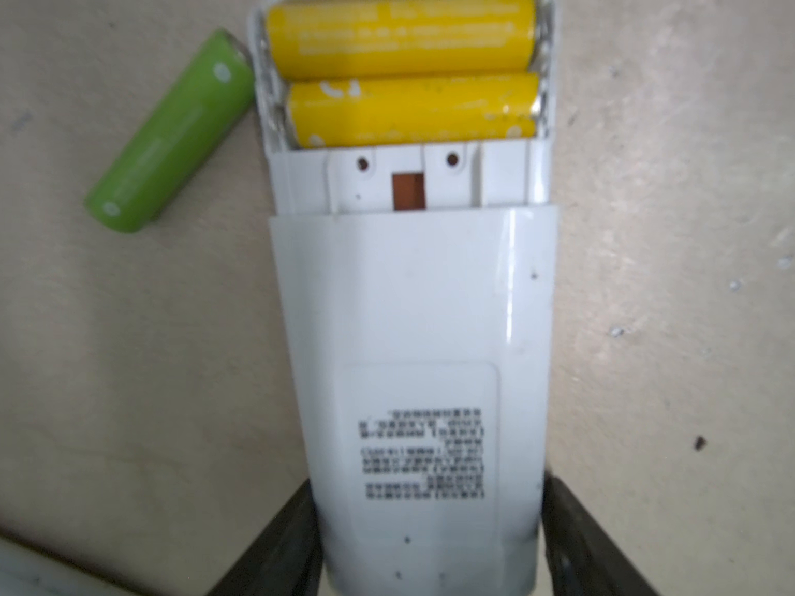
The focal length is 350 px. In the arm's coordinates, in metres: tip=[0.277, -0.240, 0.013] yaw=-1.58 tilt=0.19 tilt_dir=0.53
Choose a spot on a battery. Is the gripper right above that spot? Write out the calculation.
Battery: at (342, 37)
Spot straight below the gripper: (428, 500)
Offset right in the image ≈ -0.013 m
Offset up in the image ≈ 0.097 m
Image right, in the arm's axes = (cos(yaw), sin(yaw)) = (cos(-1.58), sin(-1.58)) = (-0.009, -1.000)
Image up, in the arm's axes = (-sin(yaw), cos(yaw)) = (1.000, -0.009)
Move = offset right × image right + offset up × image up = -0.013 × (-0.009, -1.000) + 0.097 × (1.000, -0.009) = (0.097, 0.012) m
Target = tip + move = (0.277, -0.240) + (0.097, 0.012) = (0.374, -0.228) m
Distance to move = √(0.097² + 0.012²) = 0.098 m
Lined up (within 0.02 m)? 0.098 ≥ 0.02, so no
